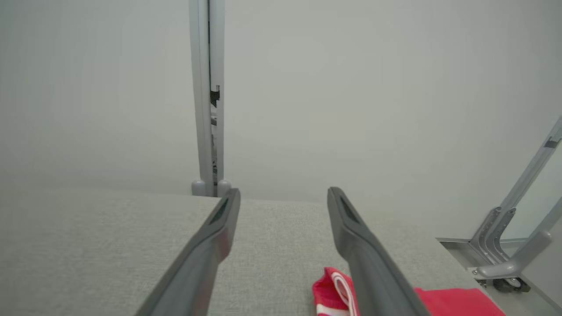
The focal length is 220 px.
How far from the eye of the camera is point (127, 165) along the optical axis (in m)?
0.592

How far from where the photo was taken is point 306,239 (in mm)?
281

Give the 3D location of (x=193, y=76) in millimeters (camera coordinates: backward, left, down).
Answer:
(-505, 204, -229)

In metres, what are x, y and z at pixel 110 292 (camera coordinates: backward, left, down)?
(-0.182, 0.148, 0.103)

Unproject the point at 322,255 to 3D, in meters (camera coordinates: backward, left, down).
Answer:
(-0.259, -0.051, 0.097)

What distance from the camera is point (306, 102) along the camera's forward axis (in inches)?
21.81

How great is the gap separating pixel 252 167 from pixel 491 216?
87.5 cm

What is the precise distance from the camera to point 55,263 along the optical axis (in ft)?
0.647

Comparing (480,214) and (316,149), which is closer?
(316,149)

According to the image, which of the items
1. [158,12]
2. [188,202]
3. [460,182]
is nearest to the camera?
[188,202]

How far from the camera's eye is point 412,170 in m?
0.659

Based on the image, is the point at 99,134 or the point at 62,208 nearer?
the point at 62,208

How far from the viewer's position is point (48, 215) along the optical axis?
9.96 inches

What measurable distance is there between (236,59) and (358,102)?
1.046 ft

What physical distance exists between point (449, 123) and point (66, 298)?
0.814 m

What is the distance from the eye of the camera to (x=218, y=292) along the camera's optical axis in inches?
7.86

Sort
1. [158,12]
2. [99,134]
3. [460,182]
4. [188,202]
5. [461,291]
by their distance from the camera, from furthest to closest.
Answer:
[460,182], [99,134], [158,12], [188,202], [461,291]

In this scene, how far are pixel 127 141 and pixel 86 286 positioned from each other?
479mm

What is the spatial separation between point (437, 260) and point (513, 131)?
63.1 cm

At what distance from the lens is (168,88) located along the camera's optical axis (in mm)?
512

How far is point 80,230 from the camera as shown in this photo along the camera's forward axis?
0.781ft

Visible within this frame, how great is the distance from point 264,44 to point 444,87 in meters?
0.468

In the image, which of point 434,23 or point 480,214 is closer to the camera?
point 434,23
